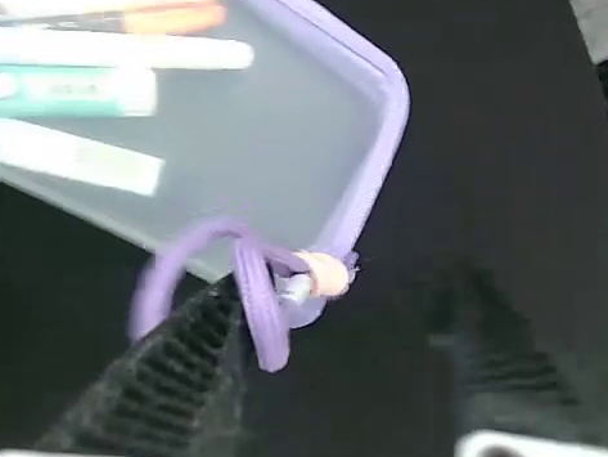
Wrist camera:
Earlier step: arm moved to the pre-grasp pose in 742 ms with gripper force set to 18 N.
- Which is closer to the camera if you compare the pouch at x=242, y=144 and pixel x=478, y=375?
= pixel x=478, y=375
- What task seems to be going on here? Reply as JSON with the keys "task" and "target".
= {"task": "possibly grasping or pulling the loop on a pouch", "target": "purple loop"}
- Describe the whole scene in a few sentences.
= A translucent pouch with purple edging lies on a dark surface, with several pen-like items at the upper left. A purple loop is attached near one corner of the pouch by a pale, peach-coloured piece. Two dark, ridged gripper fingers reach in from the bottom of the view.
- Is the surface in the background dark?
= Yes, it is black.
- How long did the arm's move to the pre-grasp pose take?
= 742 ms
